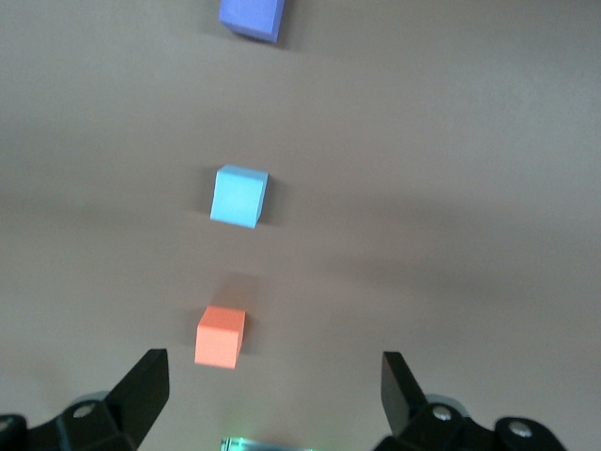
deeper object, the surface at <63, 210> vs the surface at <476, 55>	the surface at <63, 210>
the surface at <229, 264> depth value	55.0 cm
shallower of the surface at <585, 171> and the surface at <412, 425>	the surface at <412, 425>
